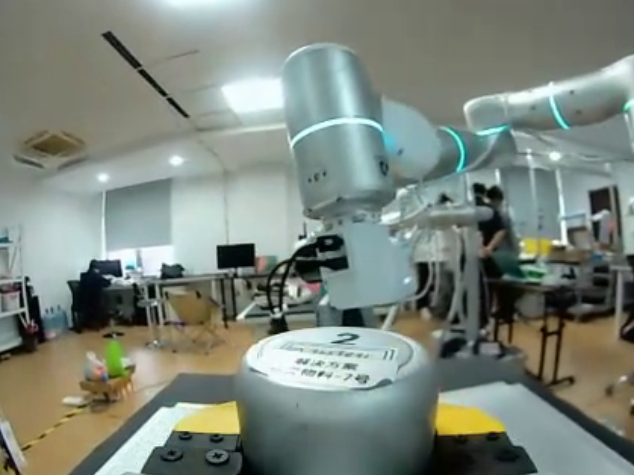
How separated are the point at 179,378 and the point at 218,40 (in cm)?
239.4

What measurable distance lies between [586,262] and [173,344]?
17.061 ft

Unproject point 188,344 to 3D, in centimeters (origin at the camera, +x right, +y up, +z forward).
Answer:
(-162.1, -128.1, 359.7)

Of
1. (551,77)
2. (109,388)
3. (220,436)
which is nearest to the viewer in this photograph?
(220,436)

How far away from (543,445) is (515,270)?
7.051ft

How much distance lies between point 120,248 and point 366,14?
16.421 feet

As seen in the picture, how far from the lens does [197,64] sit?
2.324m

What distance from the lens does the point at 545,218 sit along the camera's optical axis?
3893 millimetres

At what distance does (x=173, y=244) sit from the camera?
4.911m

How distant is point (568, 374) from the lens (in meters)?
1.661

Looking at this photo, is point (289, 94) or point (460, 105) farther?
point (460, 105)

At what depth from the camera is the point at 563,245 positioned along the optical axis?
3218 mm

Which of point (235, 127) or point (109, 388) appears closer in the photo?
point (109, 388)

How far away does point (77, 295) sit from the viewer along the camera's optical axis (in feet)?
13.572

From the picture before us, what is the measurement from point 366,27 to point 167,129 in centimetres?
261.9

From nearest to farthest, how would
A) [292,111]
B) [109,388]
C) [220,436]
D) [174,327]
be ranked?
1. [220,436]
2. [292,111]
3. [109,388]
4. [174,327]

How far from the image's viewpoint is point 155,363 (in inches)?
110.29

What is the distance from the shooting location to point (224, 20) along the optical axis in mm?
1836

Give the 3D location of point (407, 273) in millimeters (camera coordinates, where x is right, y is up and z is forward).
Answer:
(85, -33, 291)

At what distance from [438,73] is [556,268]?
2784mm

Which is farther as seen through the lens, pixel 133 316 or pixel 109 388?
pixel 133 316

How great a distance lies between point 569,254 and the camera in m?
3.059

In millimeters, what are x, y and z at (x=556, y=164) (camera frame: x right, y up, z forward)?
(3576, 1225, 3797)
